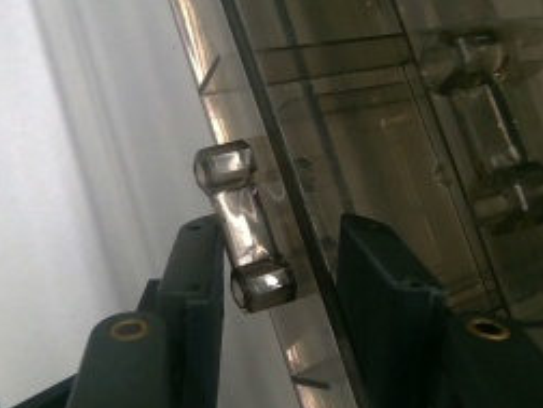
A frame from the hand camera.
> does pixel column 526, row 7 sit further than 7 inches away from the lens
no
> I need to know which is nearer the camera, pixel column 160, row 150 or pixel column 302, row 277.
pixel column 302, row 277
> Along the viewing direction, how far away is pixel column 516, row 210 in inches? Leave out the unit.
3.1
